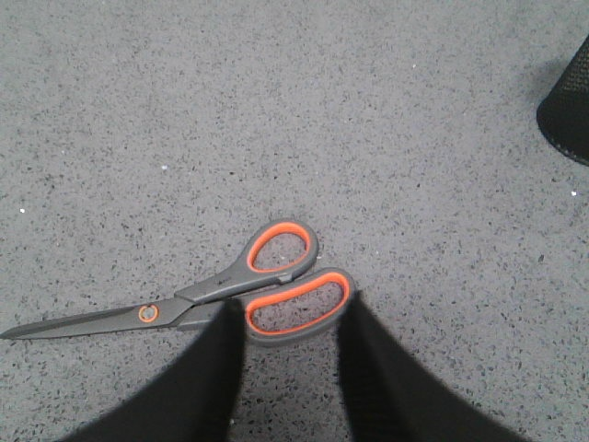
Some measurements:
In this image, how far are the gripper's fingertips from the scissors near 195,304 (cm)? Tell me briefly. The fingertips are 16.0 cm from the scissors near 195,304.
